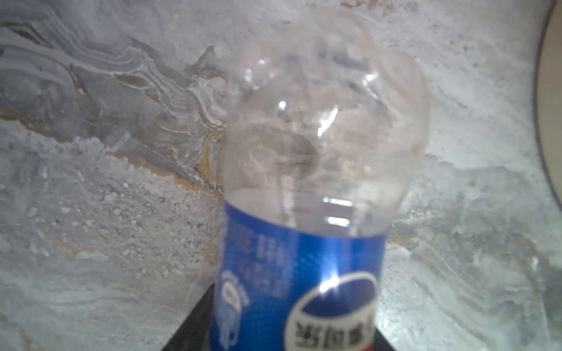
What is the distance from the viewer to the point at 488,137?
4.23 inches

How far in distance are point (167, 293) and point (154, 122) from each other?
0.082 m

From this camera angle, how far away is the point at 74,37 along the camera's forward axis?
9.6 cm

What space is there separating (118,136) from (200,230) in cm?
6.0

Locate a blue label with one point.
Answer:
(303, 258)

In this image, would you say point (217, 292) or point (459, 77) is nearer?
point (217, 292)

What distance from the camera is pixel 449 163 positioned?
107 mm

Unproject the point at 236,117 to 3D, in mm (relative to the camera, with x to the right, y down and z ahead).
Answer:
(-20, -31, 101)

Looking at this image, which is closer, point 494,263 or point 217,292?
point 217,292

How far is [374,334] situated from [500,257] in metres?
0.104

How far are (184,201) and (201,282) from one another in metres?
0.040

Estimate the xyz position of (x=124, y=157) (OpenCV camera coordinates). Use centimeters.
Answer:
(-7.6, -1.1, 9.9)

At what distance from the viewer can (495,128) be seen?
0.108 m

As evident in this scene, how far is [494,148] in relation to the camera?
0.354ft

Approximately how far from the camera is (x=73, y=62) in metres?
0.097

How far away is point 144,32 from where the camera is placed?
98 millimetres

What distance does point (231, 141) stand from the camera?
101 millimetres

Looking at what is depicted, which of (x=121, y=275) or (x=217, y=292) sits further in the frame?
(x=121, y=275)
